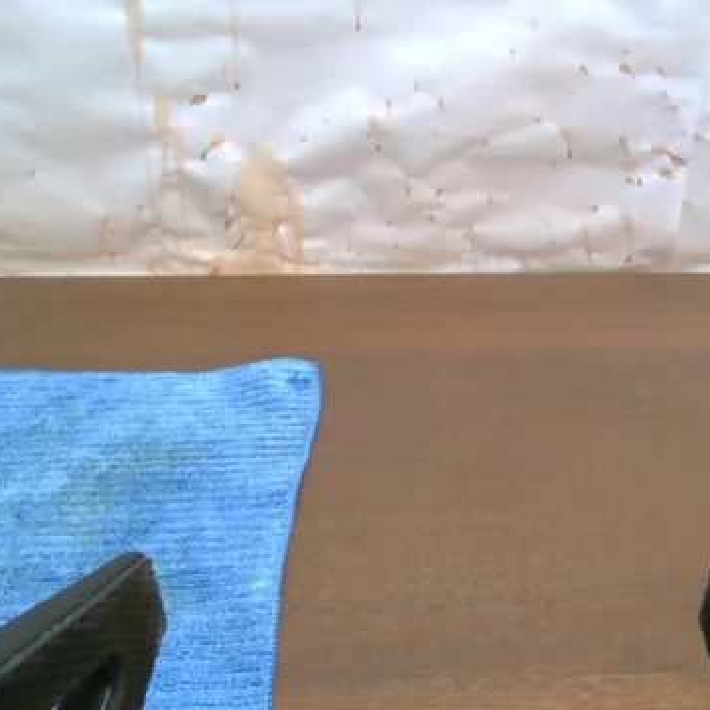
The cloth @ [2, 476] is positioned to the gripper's left.
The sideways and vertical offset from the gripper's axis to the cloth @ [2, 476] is 244mm left and 144mm down.
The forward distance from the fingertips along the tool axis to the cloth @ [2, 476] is 201mm.
